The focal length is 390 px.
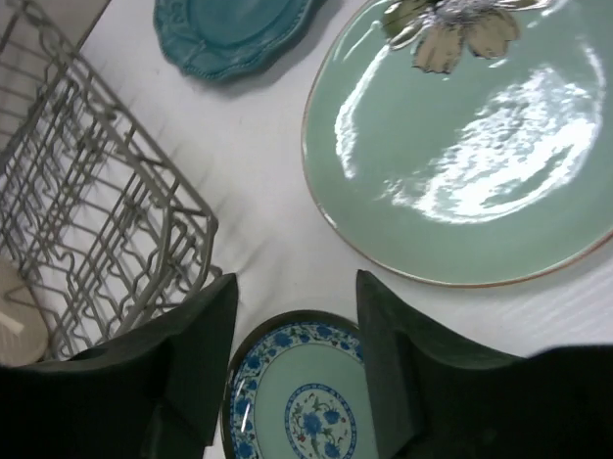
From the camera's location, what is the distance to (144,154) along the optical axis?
0.389 meters

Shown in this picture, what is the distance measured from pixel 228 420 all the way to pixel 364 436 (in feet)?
0.343

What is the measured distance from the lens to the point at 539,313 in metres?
0.198

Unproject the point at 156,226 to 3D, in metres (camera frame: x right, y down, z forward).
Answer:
(-0.141, -0.003, 0.364)

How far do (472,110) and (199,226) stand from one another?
0.731 ft

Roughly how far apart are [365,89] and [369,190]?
2.71 inches

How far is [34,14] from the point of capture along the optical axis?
0.454 m

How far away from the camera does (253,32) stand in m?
0.321

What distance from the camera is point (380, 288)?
0.123m

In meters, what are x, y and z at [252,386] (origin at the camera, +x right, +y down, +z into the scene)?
(-0.039, 0.113, 0.277)

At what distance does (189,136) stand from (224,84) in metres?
0.058

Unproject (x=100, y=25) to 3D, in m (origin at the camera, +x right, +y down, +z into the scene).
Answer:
(-0.249, -0.246, 0.465)

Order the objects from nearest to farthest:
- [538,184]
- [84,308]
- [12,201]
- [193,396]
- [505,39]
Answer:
1. [193,396]
2. [538,184]
3. [505,39]
4. [84,308]
5. [12,201]

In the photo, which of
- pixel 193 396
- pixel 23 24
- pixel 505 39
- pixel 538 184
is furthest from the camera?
pixel 23 24

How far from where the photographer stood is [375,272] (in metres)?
0.247

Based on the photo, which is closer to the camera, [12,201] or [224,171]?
[224,171]

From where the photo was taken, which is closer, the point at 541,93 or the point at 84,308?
the point at 541,93

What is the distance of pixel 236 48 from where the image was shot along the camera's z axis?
322mm

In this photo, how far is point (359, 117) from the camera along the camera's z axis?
10.27 inches

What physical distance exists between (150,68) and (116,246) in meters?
0.189

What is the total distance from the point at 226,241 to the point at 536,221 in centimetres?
22.0

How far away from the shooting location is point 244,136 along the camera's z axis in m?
0.322

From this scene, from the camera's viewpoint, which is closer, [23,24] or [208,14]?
[208,14]
